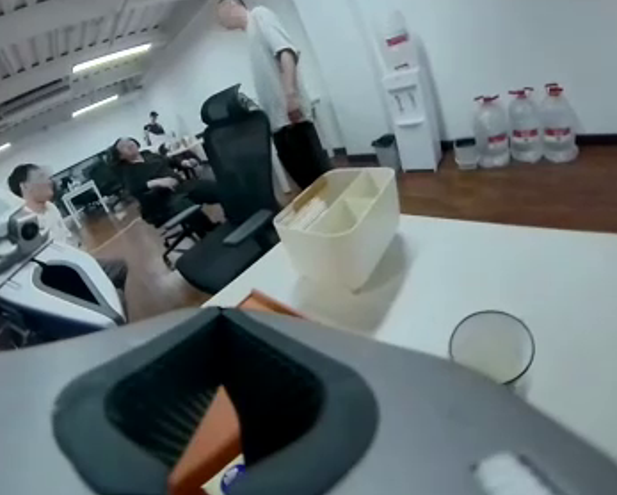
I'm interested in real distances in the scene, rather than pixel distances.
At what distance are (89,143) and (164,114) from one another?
1.597 metres

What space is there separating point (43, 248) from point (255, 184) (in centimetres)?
116.5

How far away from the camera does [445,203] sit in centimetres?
196.4

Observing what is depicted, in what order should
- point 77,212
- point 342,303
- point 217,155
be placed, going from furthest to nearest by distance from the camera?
point 77,212 > point 217,155 > point 342,303

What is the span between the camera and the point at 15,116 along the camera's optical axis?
7.123 ft

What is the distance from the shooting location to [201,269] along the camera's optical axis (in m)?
1.224

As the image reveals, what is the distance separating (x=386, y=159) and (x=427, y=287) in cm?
236.1

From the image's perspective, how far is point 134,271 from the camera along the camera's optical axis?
241.9 centimetres

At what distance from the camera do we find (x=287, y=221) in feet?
1.554

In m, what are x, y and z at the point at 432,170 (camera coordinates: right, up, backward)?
(1.143, 0.642, -2.368)

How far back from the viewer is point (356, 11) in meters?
1.995

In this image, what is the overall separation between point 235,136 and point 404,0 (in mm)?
2026

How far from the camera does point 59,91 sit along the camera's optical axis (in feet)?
8.378

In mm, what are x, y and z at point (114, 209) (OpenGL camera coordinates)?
(-3337, 540, -3849)

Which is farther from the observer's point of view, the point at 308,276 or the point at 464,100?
the point at 464,100

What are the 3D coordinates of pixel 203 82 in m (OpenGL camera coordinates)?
(-1.558, 2.568, -3.445)

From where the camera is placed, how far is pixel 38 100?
2351mm

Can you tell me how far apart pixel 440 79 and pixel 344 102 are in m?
1.008

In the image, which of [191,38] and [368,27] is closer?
[368,27]

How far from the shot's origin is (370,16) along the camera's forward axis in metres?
1.970

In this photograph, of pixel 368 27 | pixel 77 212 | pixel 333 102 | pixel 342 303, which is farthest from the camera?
pixel 77 212

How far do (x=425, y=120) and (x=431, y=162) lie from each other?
38.6 centimetres
